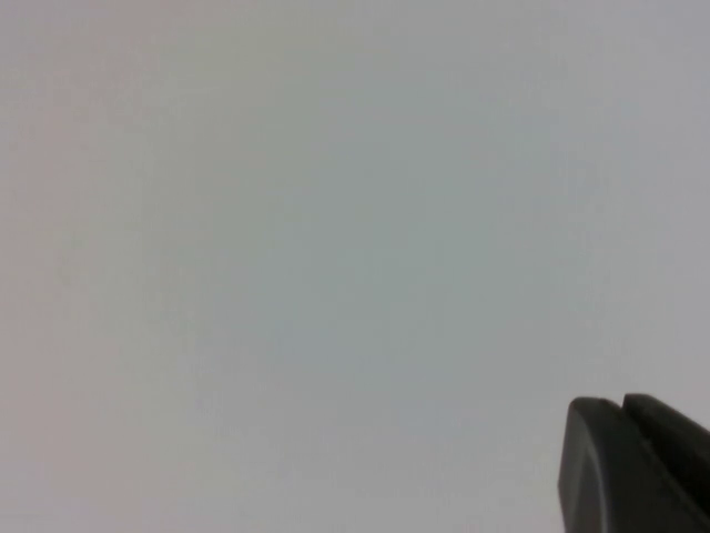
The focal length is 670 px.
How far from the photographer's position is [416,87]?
42.2 centimetres

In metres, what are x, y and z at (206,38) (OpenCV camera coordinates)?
(-0.090, -0.148, 0.420)

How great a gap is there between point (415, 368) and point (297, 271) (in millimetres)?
95

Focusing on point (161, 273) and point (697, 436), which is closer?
point (697, 436)

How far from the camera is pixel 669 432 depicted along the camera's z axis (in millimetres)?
96

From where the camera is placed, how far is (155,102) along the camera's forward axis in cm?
42.1

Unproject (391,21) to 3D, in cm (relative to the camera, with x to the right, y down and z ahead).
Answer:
(2.5, -15.9, 42.1)

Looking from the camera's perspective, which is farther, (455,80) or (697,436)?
(455,80)

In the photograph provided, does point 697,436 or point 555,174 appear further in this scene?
point 555,174

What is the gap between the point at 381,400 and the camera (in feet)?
1.38

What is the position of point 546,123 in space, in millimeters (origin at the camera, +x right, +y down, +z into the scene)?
(123, -95, 424)

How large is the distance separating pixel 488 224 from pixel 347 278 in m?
0.09

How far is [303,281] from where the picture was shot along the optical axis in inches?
16.60

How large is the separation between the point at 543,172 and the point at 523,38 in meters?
0.09

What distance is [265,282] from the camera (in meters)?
0.42

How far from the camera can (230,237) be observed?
422mm

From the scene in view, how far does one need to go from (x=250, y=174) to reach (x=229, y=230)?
0.123 feet

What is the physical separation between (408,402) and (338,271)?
0.09 metres

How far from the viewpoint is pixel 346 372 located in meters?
0.42

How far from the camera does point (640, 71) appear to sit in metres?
0.43

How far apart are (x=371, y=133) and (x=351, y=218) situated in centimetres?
5.5
